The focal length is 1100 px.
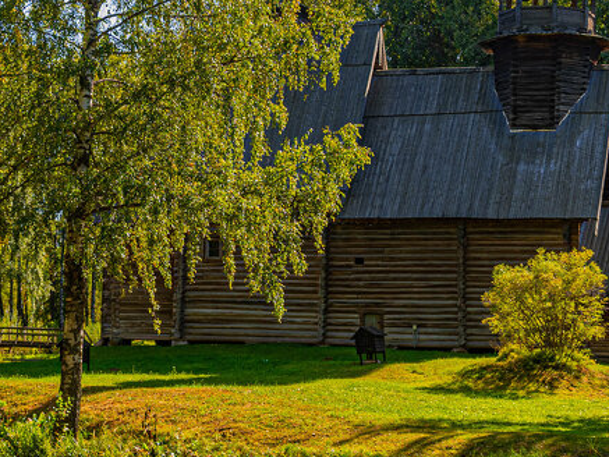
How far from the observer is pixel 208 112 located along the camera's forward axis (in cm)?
1541

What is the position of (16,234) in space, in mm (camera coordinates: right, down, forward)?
(-4124, 88, 15577)

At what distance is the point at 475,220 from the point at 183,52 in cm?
1526

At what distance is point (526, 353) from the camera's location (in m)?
22.0

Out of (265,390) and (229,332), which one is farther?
(229,332)

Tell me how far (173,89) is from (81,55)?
1477 millimetres

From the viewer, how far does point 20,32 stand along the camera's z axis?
15530mm

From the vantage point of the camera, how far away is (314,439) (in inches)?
600

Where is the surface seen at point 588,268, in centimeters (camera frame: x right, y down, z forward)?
(552, 77, 2180)

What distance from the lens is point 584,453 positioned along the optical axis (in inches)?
546

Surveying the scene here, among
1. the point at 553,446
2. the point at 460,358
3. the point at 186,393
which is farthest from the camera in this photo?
the point at 460,358

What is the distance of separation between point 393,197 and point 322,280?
3024mm

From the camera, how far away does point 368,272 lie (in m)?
30.3

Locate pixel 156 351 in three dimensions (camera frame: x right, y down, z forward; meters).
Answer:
(-3.84, 3.19, 28.51)

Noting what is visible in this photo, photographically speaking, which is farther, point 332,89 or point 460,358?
point 332,89

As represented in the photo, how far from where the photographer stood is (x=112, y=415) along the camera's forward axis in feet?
56.0

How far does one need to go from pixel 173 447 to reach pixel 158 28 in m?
5.97

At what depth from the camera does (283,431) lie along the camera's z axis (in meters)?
15.8

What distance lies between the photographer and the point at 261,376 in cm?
2249

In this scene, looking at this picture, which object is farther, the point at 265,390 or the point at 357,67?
the point at 357,67

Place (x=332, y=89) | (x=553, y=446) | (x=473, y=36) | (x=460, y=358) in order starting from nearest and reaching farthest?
1. (x=553, y=446)
2. (x=460, y=358)
3. (x=332, y=89)
4. (x=473, y=36)

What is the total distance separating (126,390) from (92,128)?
645cm

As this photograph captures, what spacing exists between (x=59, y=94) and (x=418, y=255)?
53.8ft
